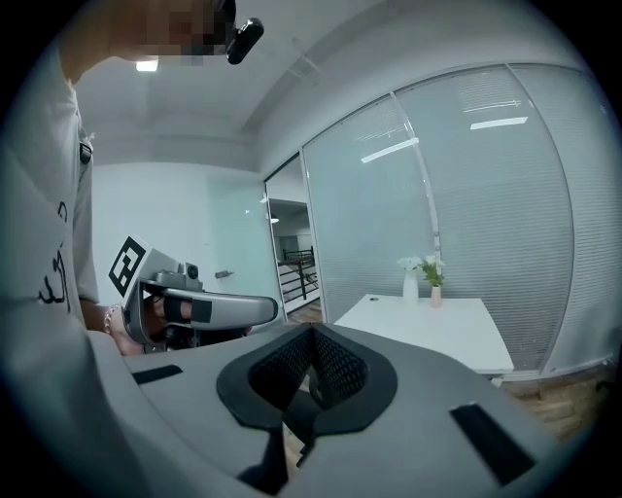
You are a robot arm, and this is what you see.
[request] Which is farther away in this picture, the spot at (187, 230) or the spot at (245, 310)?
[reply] The spot at (187, 230)
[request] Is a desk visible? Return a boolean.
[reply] True
